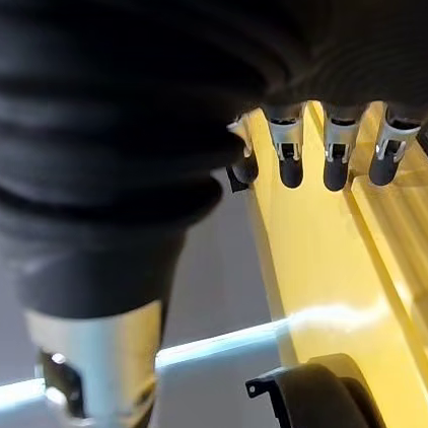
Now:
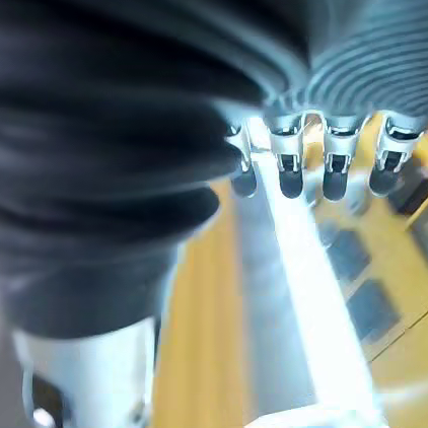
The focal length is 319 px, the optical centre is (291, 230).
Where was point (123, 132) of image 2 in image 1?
on the gripper
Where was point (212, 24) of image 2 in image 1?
on the gripper
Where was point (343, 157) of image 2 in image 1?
on the gripper
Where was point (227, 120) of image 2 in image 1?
on the gripper
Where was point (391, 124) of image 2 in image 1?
on the gripper
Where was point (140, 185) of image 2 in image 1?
on the gripper
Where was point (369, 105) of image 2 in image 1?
on the gripper
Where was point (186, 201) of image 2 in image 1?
on the gripper
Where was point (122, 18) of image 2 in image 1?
on the gripper
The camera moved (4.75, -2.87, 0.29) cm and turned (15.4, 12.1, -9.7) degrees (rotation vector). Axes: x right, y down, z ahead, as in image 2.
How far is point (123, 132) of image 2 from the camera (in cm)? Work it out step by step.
In image 1: it moves with the camera, so can't triangulate
Estimated depth ≈ 5.7 cm
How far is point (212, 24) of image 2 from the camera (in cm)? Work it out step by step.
In image 1: it moves with the camera, so can't triangulate
Estimated depth ≈ 5.1 cm
